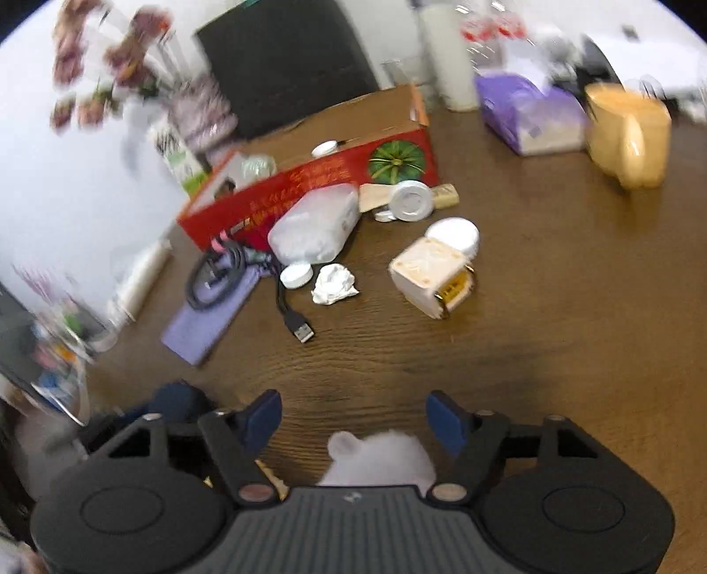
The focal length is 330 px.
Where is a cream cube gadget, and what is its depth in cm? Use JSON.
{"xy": [433, 273], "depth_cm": 20.5}
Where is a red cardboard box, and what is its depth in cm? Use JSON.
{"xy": [381, 128], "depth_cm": 47.2}
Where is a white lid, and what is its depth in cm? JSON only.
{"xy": [458, 232], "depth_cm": 24.5}
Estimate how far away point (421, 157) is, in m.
0.29
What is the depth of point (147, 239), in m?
0.95
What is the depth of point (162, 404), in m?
0.23
